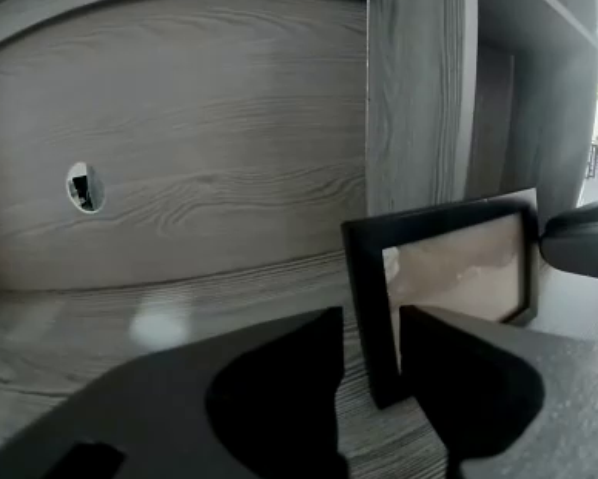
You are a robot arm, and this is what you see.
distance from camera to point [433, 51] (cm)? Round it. Roughly 10 cm from the viewpoint.
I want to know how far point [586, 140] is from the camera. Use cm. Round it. The camera is 12 cm from point [586, 140].
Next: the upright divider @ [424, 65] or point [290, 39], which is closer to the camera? The closer one is the upright divider @ [424, 65].
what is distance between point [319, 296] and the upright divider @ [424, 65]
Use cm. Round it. I'd say 21 cm.
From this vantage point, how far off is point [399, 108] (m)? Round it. Estimated at 0.15 m.
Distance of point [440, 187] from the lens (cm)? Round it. Close to 13 cm.
